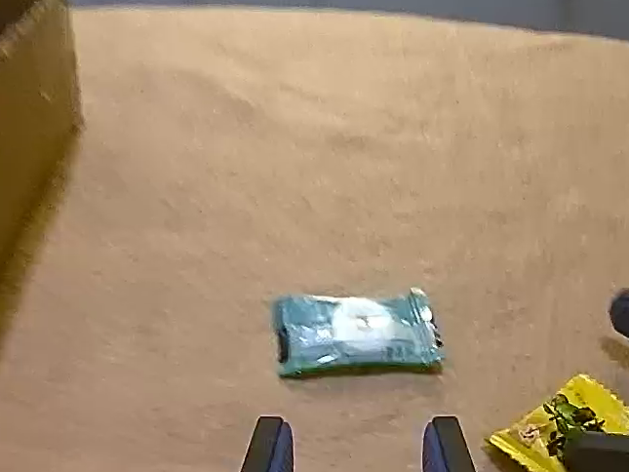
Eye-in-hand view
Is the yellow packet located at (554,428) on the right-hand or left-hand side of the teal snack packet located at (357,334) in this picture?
right
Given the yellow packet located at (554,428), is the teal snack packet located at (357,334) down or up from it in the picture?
up
